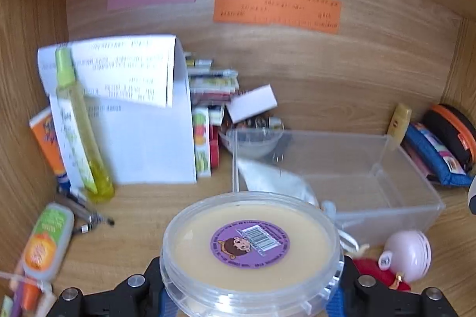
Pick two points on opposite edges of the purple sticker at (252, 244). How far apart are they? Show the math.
Actual span ≈ 2.8 cm
Edges: (210, 244), (289, 244)
Apparent span = 289 - 210 = 79 px
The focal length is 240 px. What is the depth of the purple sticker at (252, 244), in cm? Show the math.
Distance from the camera = focal length · actual span / apparent span = 240 · 2.8 / 79 = 8.5 cm
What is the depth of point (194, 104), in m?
0.291
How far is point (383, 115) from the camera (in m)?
0.454
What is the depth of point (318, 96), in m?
0.418
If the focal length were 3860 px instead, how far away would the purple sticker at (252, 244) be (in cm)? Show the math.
Distance from the camera = focal length · actual span / apparent span = 3860 · 2.8 / 79 = 136.8 cm
